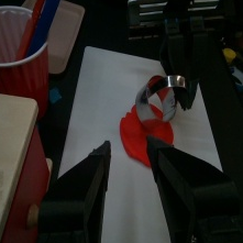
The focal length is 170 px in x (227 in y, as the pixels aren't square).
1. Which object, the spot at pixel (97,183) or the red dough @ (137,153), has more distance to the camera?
the red dough @ (137,153)
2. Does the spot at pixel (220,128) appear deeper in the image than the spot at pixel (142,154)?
yep
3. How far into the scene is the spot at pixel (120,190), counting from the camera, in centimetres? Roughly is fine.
~25 cm
